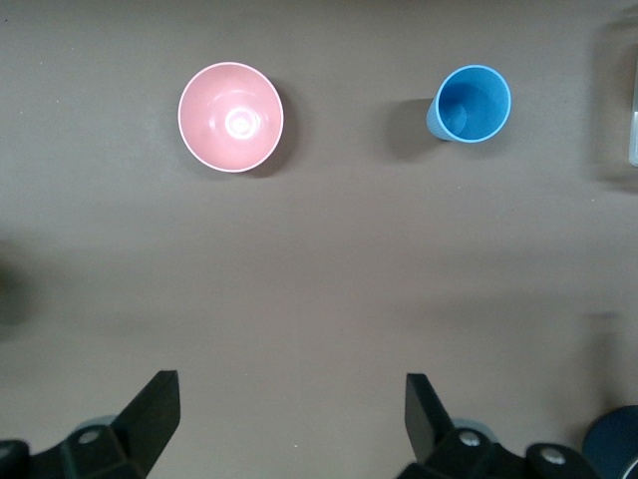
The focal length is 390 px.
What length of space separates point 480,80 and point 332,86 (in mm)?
191

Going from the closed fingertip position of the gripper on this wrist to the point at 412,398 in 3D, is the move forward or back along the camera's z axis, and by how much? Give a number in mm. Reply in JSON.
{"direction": "back", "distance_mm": 28}

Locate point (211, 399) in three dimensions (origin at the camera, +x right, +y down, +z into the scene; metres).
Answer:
(-0.174, 0.252, 0.610)

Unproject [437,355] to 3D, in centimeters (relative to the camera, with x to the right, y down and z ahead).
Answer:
(17.5, 17.4, 58.2)

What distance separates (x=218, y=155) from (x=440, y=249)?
0.338 metres

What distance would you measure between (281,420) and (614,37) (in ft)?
2.359

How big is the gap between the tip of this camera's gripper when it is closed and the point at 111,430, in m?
0.073

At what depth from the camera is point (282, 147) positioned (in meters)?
0.543

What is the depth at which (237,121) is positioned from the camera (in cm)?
53.0

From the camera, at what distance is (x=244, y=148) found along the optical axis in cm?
53.3

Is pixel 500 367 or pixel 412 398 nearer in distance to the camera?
pixel 412 398

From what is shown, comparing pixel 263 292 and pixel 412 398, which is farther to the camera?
pixel 263 292

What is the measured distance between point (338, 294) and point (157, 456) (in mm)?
450

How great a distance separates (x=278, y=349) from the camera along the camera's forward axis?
23.28 inches

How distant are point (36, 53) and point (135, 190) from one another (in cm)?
22.9

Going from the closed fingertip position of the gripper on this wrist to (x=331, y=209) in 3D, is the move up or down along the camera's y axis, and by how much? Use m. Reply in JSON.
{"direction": "up", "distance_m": 0.106}

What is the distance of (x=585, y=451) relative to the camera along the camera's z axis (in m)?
0.579

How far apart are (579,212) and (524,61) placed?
0.222 m

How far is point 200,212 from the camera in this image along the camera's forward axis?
0.562m

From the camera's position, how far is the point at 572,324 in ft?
1.857

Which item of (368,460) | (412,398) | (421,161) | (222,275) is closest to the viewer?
(412,398)

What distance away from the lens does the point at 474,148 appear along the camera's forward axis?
1.746 ft

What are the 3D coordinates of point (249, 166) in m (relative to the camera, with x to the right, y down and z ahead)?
(-0.094, -0.098, 0.505)

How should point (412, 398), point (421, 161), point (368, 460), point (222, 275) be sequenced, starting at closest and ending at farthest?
point (412, 398) → point (421, 161) → point (222, 275) → point (368, 460)

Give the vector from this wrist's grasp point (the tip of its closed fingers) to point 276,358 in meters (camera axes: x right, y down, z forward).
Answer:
(-0.058, 0.121, 0.430)

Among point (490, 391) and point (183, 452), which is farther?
point (183, 452)

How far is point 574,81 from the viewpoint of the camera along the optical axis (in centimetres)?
51.3
